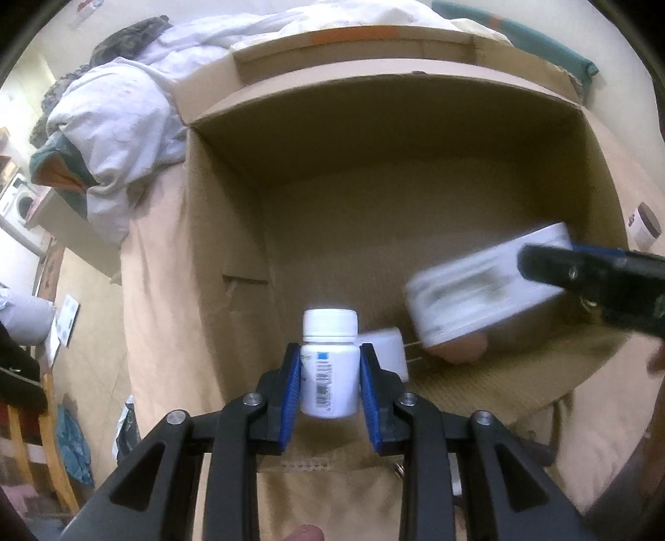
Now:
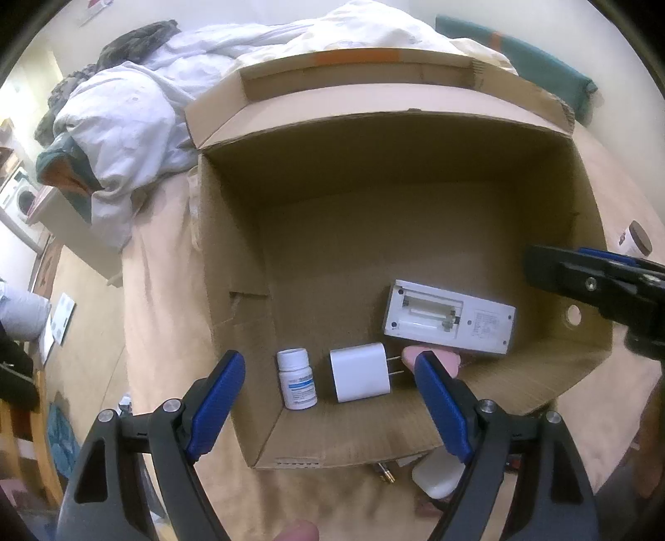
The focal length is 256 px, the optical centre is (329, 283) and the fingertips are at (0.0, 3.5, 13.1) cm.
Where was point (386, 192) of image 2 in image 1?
[392, 168]
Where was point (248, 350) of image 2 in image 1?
[248, 339]
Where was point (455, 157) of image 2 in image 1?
[463, 129]
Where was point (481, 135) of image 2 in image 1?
[489, 103]
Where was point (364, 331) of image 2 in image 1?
[374, 316]
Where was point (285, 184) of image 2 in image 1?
[284, 160]
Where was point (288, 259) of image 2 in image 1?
[290, 241]
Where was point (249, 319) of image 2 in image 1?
[248, 306]
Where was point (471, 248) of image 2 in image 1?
[484, 225]
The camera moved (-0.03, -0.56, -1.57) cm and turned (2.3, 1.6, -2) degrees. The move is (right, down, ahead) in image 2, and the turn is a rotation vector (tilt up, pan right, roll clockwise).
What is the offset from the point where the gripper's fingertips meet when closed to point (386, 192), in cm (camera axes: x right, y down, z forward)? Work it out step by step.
Same point in image 1: (392, 168)
Lens distortion: small
Without the rotation = (392, 168) rotated by (-2.3, -1.6, 2) degrees = (387, 183)
Disparity in y = 183 - 192 = -9 px, too small to triangulate
Depth by eye: about 21.5 cm
Right of the camera: about 5.1 cm
Down from the camera: about -8.1 cm
From the fingertips = (right, down, depth) - fingertips = (5.1, -8.1, 21.5) - (0.0, 3.5, 13.1) = (5.1, -11.6, 8.4) cm
Would the fingertips close on that exact spot? no
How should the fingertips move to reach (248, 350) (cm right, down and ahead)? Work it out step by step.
Same point in image 1: (248, 339)
Lens distortion: too large to triangulate
Depth by eye: about 14.8 cm
Right of the camera: about -5.0 cm
Down from the camera: about 4.1 cm
From the fingertips = (right, down, depth) - fingertips = (-5.0, 4.1, 14.8) - (0.0, 3.5, 13.1) = (-5.0, 0.6, 1.7) cm
Would the fingertips close on that exact spot? no
